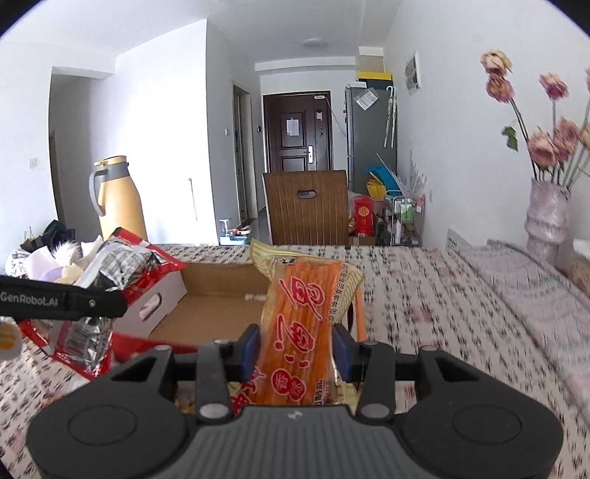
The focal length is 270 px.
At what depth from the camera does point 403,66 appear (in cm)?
196.2

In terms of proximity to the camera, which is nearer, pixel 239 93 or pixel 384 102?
pixel 384 102

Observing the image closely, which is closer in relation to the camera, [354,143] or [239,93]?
[354,143]

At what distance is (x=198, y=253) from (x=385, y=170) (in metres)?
2.313

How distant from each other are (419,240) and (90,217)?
4086mm

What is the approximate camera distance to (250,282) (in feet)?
1.599

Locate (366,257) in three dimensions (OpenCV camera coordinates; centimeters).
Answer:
(17.3, -2.0, 66.1)

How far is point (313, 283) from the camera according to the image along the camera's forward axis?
0.164 m

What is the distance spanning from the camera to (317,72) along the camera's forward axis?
3.864 m

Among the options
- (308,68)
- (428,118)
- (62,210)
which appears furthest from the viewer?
(308,68)

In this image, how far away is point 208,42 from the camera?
2.135 m

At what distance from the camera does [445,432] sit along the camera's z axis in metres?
0.044

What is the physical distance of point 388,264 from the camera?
2.020 ft

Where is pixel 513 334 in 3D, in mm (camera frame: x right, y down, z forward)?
(351, 111, 330)

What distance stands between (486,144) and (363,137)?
2059 millimetres

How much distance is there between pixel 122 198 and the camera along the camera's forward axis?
624mm

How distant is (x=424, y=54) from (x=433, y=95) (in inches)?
14.93

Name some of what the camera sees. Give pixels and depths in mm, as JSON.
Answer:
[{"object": "box", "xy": [218, 299], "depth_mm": 493}, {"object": "orange snack pack", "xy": [302, 324], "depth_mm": 142}]
